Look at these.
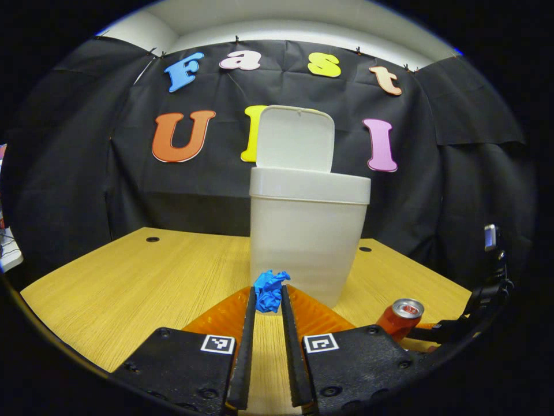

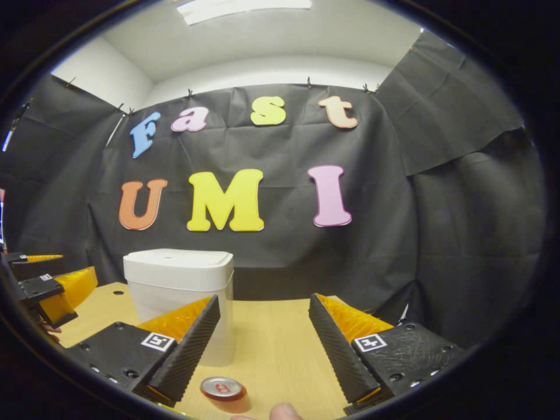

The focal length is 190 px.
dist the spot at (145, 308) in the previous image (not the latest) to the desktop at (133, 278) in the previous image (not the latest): 119 mm
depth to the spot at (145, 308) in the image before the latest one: 215 mm
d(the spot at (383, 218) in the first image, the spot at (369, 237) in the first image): 124 mm
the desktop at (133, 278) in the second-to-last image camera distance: 291 mm
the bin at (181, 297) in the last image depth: 233 mm
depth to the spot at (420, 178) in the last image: 642 mm
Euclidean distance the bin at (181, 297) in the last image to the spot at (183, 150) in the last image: 867 mm
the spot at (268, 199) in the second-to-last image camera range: 228 mm
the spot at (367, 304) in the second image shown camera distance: 698 mm
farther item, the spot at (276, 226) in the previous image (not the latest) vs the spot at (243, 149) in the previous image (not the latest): The spot at (243, 149) in the previous image (not the latest)
